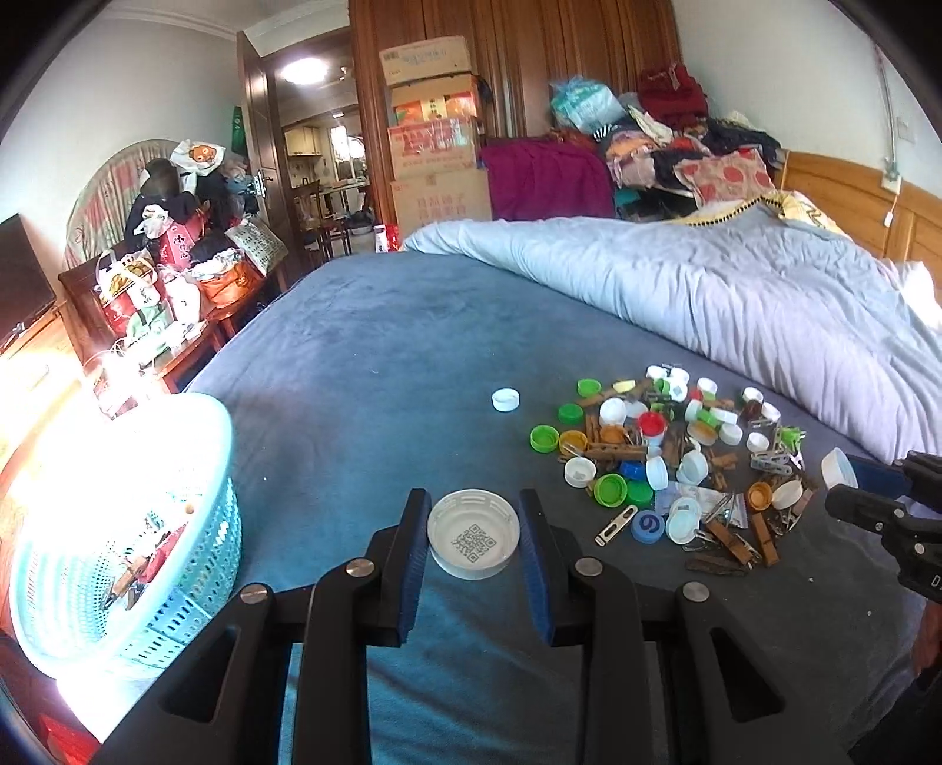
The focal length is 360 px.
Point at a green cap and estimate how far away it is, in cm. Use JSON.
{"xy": [570, 412], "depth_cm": 41.5}
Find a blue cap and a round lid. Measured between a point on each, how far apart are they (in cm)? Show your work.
Blue cap: pixel (649, 524), depth ≈ 28.0 cm
Round lid: pixel (472, 524), depth ≈ 10.8 cm
Gap across the image ≈ 17.3 cm
Depth gap = 28.0 - 10.8 = 17.2 cm
Total distance = √(gap across the image² + depth gap²) = √(17.3² + 17.2²) = 24.4 cm
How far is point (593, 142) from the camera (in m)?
1.374
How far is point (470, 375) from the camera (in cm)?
51.0
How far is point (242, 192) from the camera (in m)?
1.536
